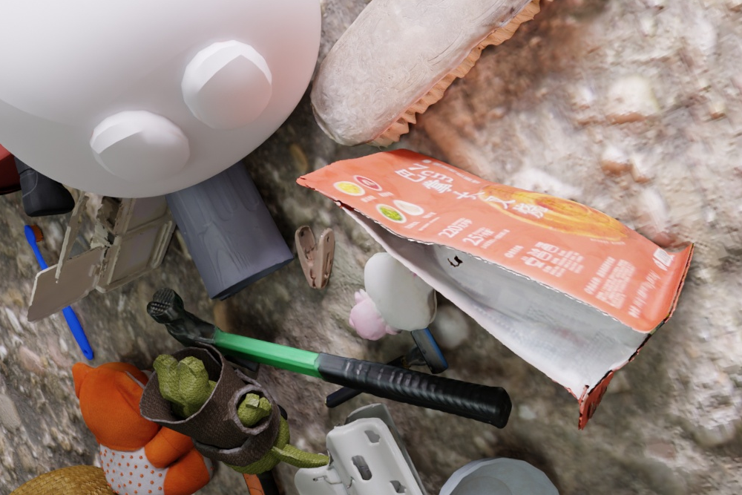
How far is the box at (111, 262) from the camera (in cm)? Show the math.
Endpoints: (33, 288), (175, 228)
Actual span ≈ 14.4 cm
Span in pixels = sqrt((175 - 33)^2 + (288 - 228)^2) = 154 px
Focal length ≈ 680 px
Distance = focal length * actual span / span in pixels = 680 * 14.4 / 154 = 63.6 cm
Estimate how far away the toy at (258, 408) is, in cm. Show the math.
Endpoints: (157, 369), (314, 466)
Actual span ≈ 16.7 cm
Span in pixels = sqrt((314 - 157)^2 + (466 - 369)^2) = 185 px
Distance = focal length * actual span / span in pixels = 680 * 16.7 / 185 = 61.4 cm
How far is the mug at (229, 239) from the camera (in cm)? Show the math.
Endpoints: (202, 181), (253, 282)
Actual span ≈ 10.6 cm
Span in pixels = sqrt((253 - 202)^2 + (282 - 181)^2) = 113 px
Distance = focal length * actual span / span in pixels = 680 * 10.6 / 113 = 63.8 cm
